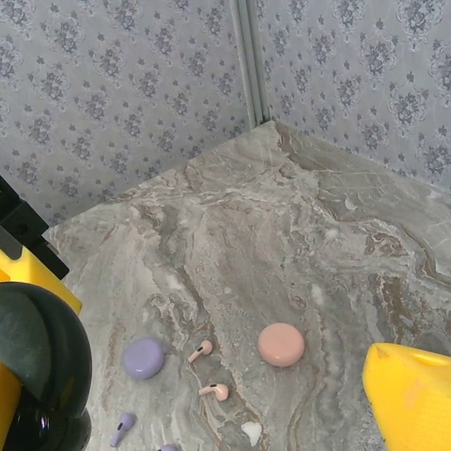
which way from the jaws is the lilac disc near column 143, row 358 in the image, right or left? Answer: left
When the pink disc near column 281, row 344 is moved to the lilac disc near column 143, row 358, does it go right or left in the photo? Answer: left
